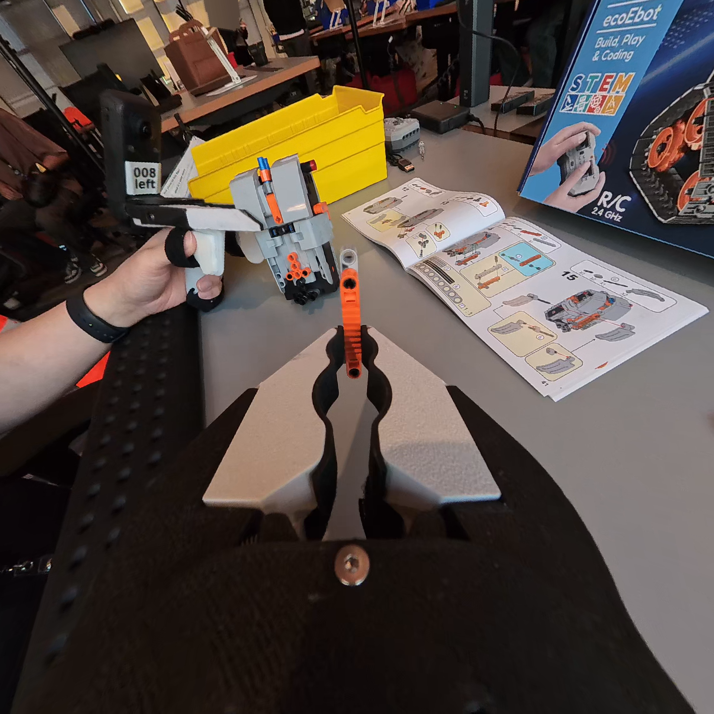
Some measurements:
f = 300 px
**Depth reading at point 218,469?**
7.1 cm

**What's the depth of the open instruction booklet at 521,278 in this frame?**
25.7 cm

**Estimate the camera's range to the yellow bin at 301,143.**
39.4 cm

